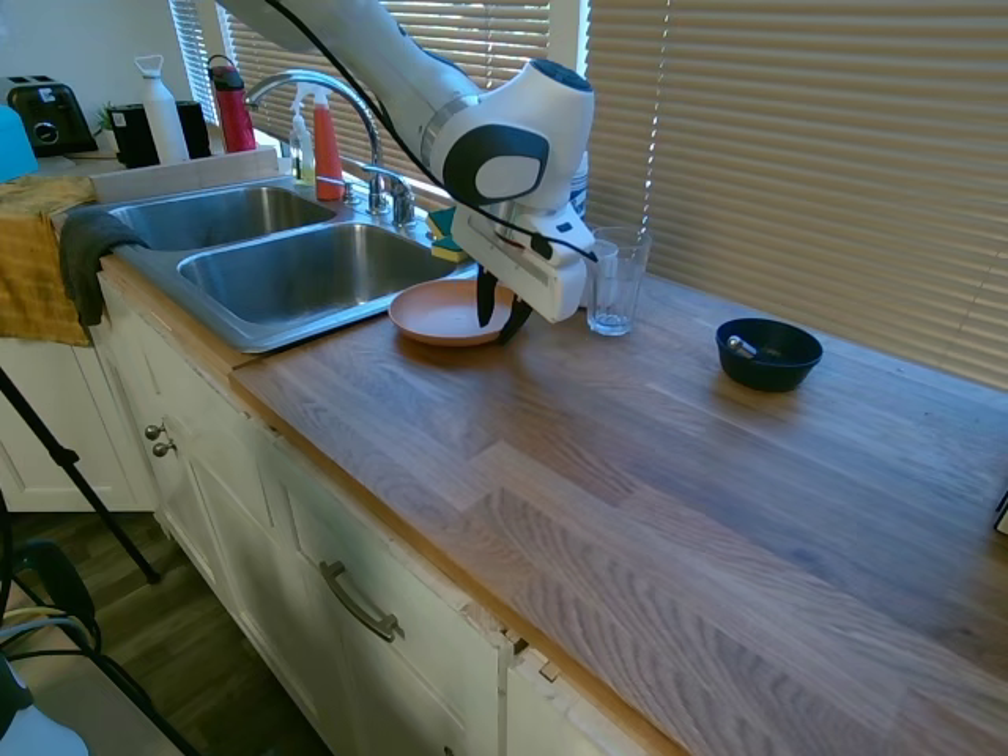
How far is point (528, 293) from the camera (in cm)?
72.9
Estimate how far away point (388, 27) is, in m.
0.552
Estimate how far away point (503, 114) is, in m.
0.562
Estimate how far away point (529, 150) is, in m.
0.573
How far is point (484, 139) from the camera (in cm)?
55.1
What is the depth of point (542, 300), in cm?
71.6
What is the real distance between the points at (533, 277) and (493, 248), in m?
0.069
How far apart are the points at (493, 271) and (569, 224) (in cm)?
12.4
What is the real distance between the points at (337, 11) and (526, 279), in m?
0.364
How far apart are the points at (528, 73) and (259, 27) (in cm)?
25.3
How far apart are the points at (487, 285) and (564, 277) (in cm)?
14.8
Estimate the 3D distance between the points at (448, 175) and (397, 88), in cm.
11.4
